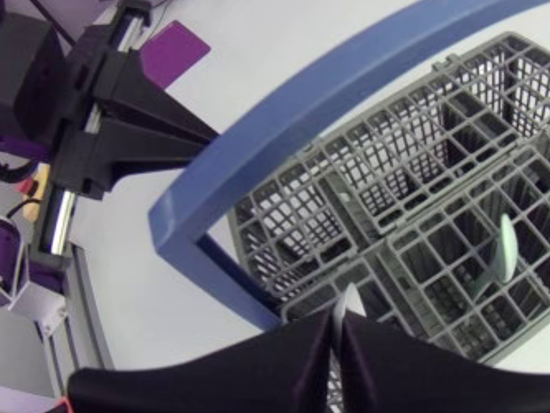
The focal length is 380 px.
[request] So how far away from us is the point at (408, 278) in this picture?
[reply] roughly 0.150 m
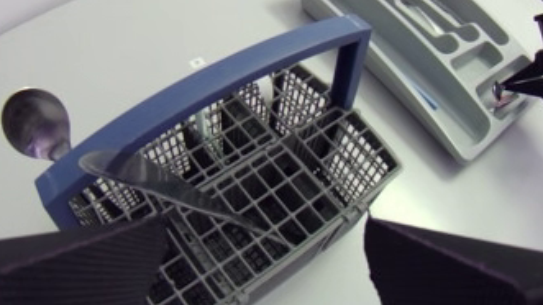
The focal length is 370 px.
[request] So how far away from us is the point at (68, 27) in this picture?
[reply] roughly 0.492 m
